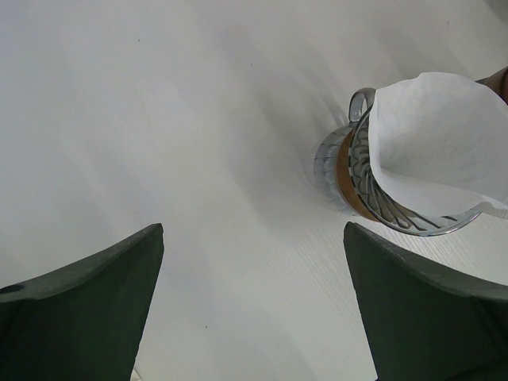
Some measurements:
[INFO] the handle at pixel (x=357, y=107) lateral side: Right.
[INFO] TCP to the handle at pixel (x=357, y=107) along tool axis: 23.1 centimetres.
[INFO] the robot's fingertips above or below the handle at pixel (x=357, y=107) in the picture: Below.
